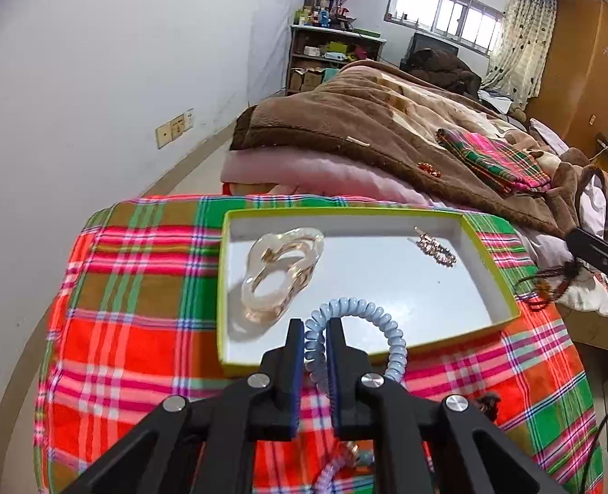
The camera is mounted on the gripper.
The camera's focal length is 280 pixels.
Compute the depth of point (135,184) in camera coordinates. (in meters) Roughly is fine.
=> About 0.89 meters
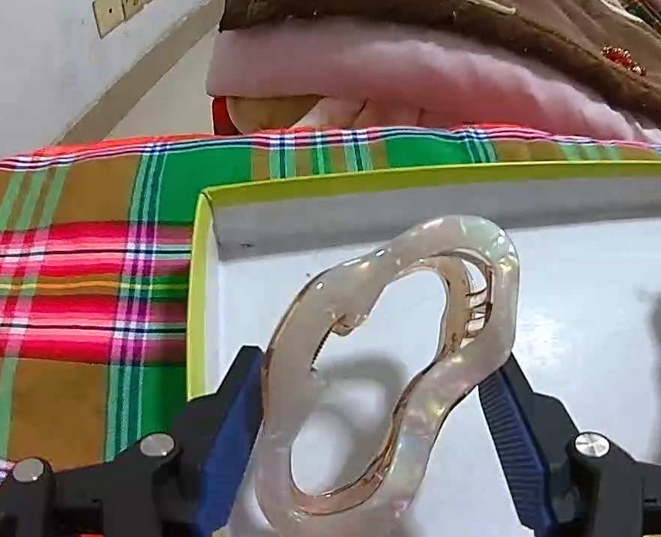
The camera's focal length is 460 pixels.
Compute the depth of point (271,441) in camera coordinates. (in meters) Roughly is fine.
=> About 0.11 meters
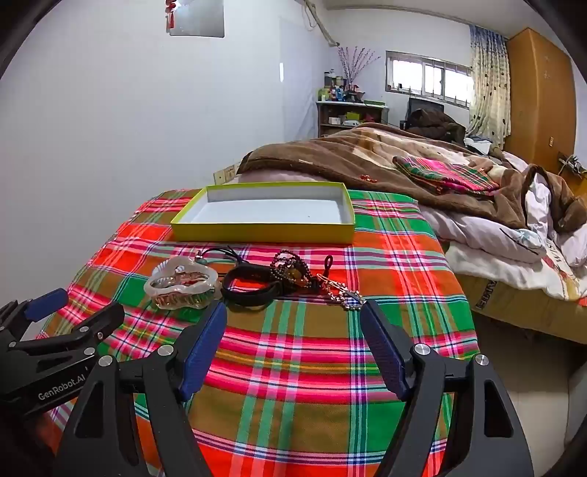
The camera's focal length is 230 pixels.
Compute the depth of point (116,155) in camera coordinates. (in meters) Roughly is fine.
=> About 0.70 meters
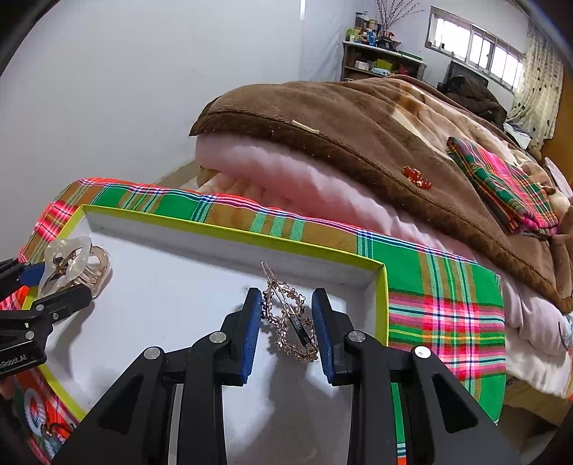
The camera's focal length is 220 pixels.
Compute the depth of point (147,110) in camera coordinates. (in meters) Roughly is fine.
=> About 0.64 meters
